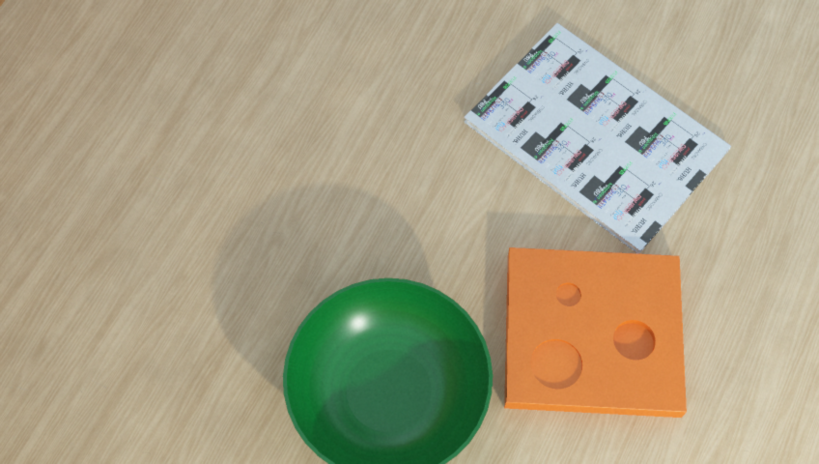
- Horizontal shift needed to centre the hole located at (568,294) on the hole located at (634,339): 64 millimetres
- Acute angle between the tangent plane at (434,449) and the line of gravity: 42°
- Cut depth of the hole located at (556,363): 3 millimetres
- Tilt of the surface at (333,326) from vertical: 40°
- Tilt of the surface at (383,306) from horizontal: 50°
